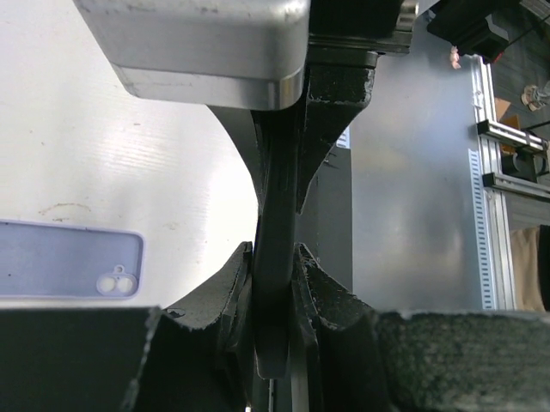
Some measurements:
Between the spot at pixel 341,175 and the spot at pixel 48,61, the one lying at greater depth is the spot at pixel 341,175.
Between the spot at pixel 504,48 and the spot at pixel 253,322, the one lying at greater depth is the spot at pixel 504,48.
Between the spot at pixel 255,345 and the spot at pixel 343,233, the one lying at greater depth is the spot at pixel 343,233.
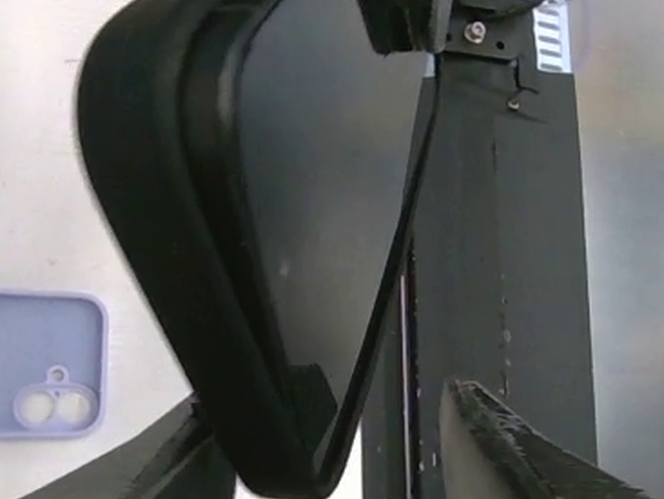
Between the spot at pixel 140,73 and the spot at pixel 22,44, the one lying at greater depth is the spot at pixel 22,44.
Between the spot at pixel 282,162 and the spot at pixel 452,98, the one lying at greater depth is the spot at pixel 452,98.
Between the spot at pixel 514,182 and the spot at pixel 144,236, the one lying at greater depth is the spot at pixel 514,182.
